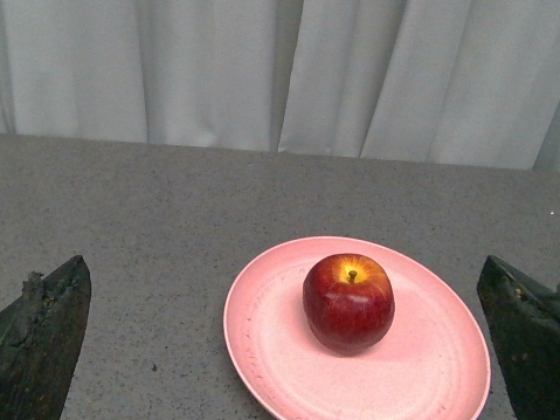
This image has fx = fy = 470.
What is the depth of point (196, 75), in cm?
66.1
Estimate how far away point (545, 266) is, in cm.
53.7
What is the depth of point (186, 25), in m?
0.623
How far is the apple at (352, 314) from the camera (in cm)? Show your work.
Real size ≈ 8.2 cm
Opposite edges: (333, 254), (364, 348)
Apparent size = √((364 − 333)² + (348 − 254)²) = 99 px
Depth = focal length × real size ÷ apparent size = 470 × 8.2 ÷ 99 = 38.9 cm
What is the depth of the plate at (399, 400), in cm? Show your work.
Real size ≈ 22.2 cm
Opposite edges: (233, 285), (481, 409)
Apparent size = √((481 − 233)² + (409 − 285)²) = 277 px
Depth = focal length × real size ÷ apparent size = 470 × 22.2 ÷ 277 = 37.7 cm
